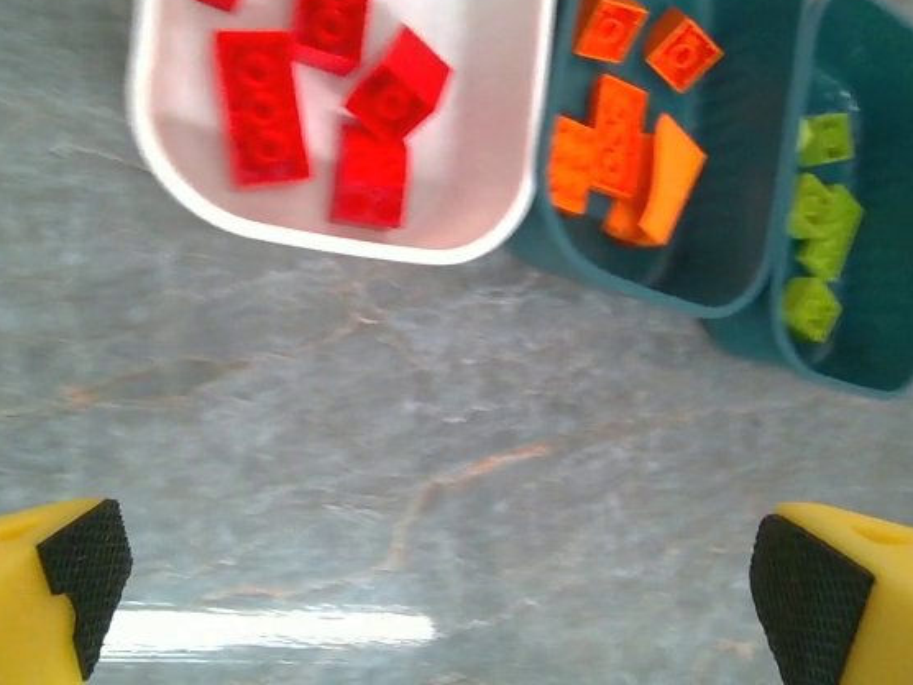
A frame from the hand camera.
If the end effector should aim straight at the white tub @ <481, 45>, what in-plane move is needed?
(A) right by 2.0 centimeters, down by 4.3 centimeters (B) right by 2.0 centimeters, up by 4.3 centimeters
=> B
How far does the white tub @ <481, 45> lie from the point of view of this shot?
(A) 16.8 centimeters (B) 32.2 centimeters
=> B
